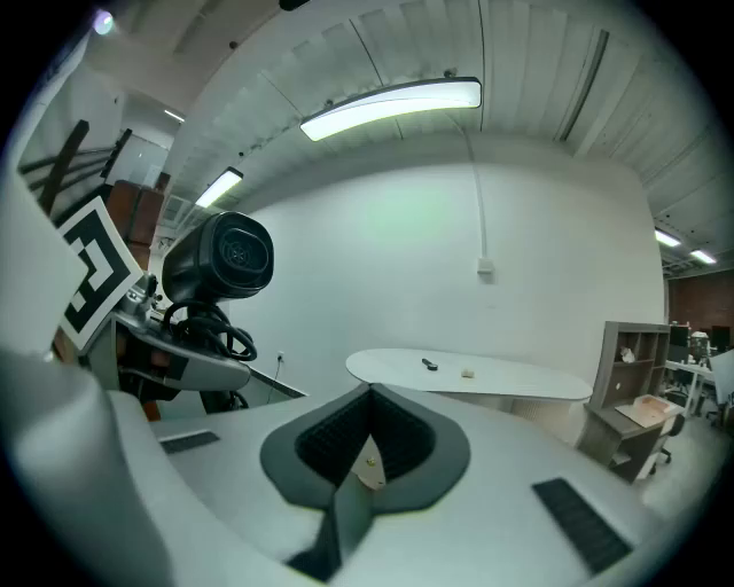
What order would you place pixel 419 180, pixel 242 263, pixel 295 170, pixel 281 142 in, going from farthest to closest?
pixel 295 170 > pixel 281 142 > pixel 419 180 > pixel 242 263

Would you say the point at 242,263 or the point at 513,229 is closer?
the point at 242,263

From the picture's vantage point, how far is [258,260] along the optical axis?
133mm

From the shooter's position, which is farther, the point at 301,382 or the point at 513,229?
the point at 301,382

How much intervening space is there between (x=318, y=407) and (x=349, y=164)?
6.575 feet

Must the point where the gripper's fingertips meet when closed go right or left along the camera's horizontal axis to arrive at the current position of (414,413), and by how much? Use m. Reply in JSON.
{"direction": "right", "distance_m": 0.028}

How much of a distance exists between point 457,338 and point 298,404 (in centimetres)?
115.4

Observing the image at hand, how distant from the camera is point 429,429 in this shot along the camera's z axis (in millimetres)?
59

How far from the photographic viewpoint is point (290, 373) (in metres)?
1.583

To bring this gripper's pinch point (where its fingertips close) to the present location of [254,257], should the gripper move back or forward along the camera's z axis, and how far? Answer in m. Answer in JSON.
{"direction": "forward", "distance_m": 0.022}

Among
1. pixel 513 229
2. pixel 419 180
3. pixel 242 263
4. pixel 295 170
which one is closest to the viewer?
pixel 242 263

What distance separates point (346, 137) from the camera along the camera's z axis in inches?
53.99

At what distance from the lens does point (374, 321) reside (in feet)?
4.165

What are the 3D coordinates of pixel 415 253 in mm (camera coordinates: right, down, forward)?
(332, -291, 1191)

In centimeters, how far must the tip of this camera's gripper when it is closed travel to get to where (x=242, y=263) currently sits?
12.2

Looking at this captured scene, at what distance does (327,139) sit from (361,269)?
145.1 centimetres

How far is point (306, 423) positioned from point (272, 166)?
269.0cm

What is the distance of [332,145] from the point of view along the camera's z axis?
1478 mm

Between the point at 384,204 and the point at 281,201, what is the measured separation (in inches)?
55.29

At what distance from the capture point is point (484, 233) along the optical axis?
39.93 inches

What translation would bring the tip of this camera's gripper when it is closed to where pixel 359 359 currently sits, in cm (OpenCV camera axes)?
(-4.1, 27.1, 73.4)

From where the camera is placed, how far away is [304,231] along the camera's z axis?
164.3cm

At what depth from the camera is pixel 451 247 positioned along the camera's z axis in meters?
1.098

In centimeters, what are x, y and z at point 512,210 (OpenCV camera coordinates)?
(100.1, -59.3, 94.1)

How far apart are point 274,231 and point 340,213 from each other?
93.3 centimetres

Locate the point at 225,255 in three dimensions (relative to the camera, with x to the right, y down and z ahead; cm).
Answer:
(-10.7, -3.0, 10.6)

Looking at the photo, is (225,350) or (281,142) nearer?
(225,350)
